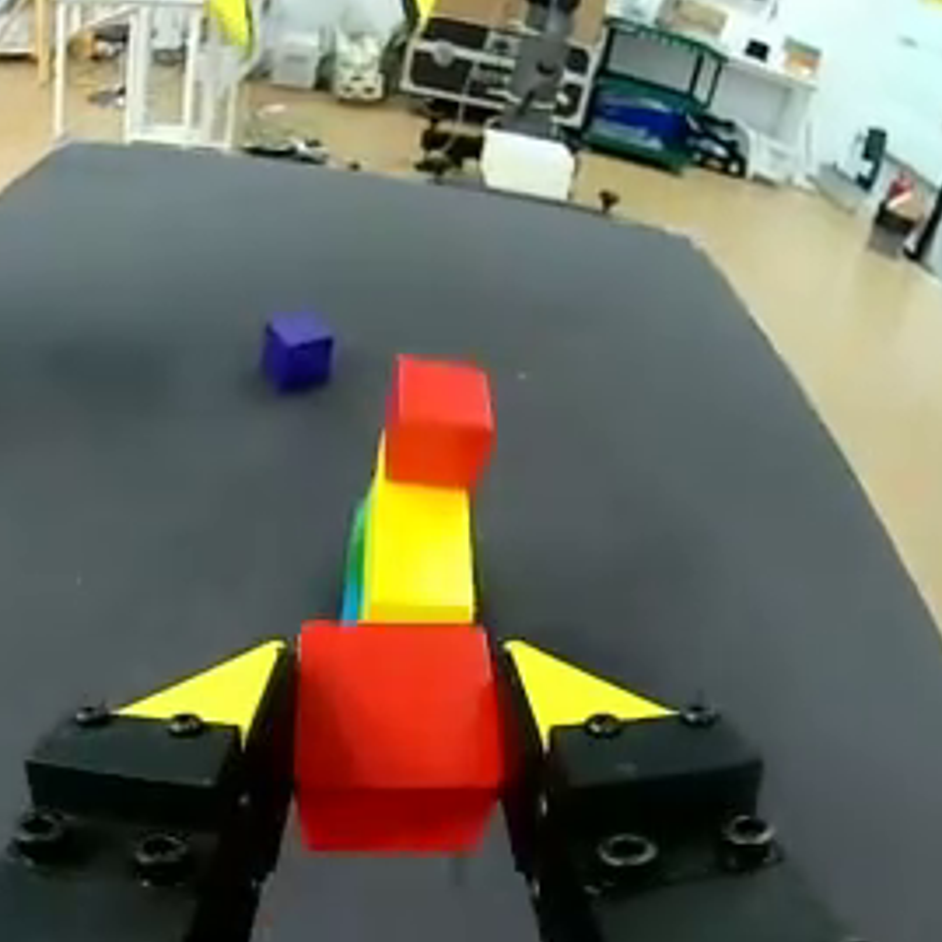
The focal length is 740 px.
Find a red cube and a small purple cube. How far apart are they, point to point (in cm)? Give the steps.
Red cube: pixel (442, 400), depth ≈ 23.6 cm
Small purple cube: pixel (302, 341), depth ≈ 41.0 cm
Offset in the image plane ≈ 7.9 cm
Depth offset = 41.0 − 23.6 = 17.4 cm
Distance = √(offset in the image plane² + depth offset²) = √(7.9² + 17.4²) = 19.1 cm
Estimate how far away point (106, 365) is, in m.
0.403
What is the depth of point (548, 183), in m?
2.513
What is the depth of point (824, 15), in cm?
371.6
